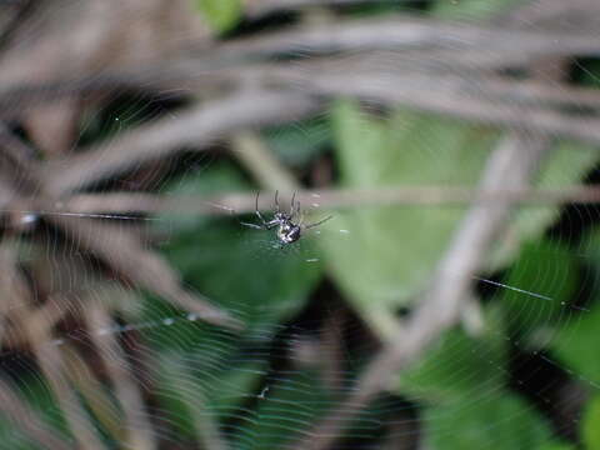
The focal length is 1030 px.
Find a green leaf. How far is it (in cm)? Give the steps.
Pixel: (398, 231)
Opposite edges: (368, 319), (418, 114)
Apparent size = √((418 − 368)² + (319 − 114)²) = 211 px
Real size ≈ 4.6 cm
Depth = focal length × real size / apparent size = 1030 × 4.6 / 211 = 22.5 cm
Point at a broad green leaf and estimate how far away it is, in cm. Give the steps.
Pixel: (539, 289)
Opposite edges: (524, 338), (554, 241)
Apparent size = √((554 − 524)² + (338 − 241)²) = 102 px
Real size ≈ 2.1 cm
Depth = focal length × real size / apparent size = 1030 × 2.1 / 102 = 21.2 cm
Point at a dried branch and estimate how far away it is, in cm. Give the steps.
Pixel: (175, 138)
Opposite edges: (45, 180), (305, 95)
Apparent size = √((305 − 45)² + (180 − 95)²) = 274 px
Real size ≈ 6.3 cm
Depth = focal length × real size / apparent size = 1030 × 6.3 / 274 = 23.7 cm
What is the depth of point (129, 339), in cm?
23.2
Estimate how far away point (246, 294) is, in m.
0.226
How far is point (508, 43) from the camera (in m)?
0.232
